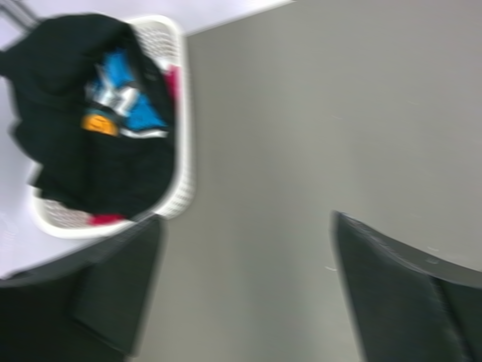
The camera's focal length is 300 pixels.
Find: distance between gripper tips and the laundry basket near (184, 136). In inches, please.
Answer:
The Euclidean distance from the gripper fingertips to the laundry basket near (184, 136) is 10.9 inches.
